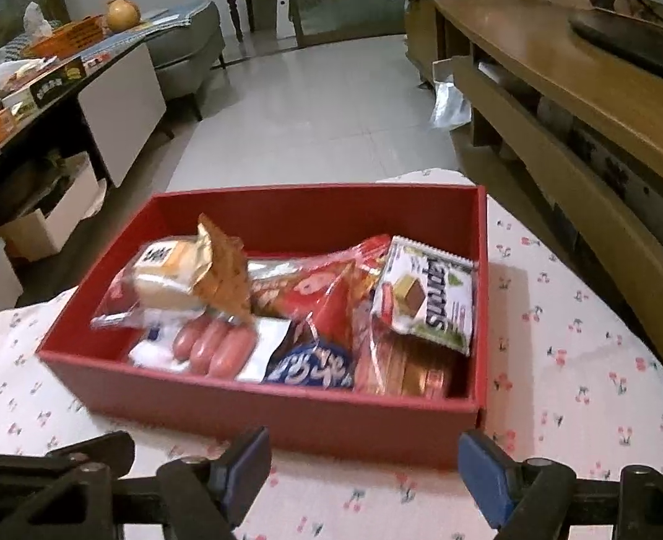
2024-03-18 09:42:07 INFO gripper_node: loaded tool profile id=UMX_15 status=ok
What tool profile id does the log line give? UMX_15
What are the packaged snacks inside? a red box
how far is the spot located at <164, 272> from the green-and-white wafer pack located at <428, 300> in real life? ~168 mm
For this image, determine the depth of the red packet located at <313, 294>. ~298 mm
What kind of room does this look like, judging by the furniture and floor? It looks like a living room with a pale, shiny floor.
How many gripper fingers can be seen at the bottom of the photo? two
